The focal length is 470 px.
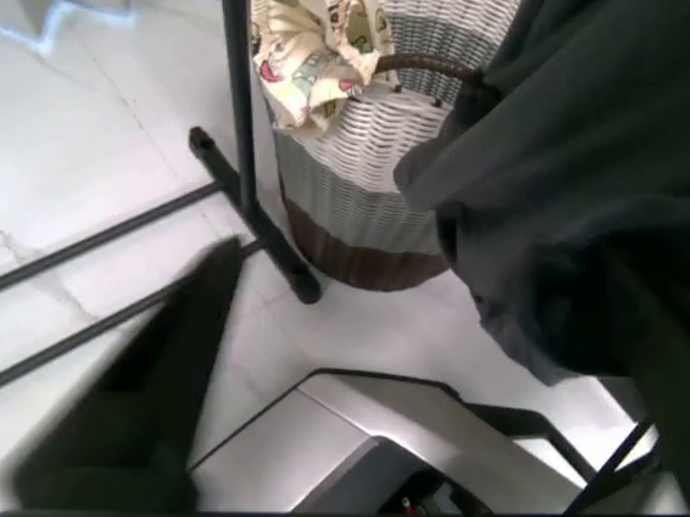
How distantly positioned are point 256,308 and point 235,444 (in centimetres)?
32.2

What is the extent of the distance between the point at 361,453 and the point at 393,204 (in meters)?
0.273

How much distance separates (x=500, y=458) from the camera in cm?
47.3

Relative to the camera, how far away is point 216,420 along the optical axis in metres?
0.687

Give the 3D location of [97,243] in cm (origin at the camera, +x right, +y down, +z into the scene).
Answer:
(-39.7, -2.4, 77.7)

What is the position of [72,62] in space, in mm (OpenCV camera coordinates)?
(-536, -388, 955)

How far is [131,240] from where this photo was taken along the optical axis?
79.9 cm

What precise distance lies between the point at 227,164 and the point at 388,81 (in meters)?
0.521

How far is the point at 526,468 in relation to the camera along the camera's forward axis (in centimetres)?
47.3

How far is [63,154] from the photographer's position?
861 mm

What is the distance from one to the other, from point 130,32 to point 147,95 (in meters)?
0.182

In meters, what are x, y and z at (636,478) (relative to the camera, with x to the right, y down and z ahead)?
(0.172, 0.130, 0.261)

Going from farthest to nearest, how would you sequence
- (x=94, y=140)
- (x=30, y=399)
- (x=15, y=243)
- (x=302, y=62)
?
(x=94, y=140), (x=15, y=243), (x=30, y=399), (x=302, y=62)

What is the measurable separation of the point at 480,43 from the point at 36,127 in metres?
0.786

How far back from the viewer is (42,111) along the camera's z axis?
895 mm

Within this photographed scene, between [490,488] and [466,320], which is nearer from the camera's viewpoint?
[490,488]

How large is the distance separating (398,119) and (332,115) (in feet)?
0.202

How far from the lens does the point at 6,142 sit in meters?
0.853

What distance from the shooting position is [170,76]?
3.218 ft

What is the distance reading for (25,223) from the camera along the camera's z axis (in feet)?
2.595

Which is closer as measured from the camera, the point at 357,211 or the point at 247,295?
the point at 357,211

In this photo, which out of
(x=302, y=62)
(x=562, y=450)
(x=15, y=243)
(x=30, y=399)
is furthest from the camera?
(x=15, y=243)

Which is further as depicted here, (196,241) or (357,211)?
(196,241)
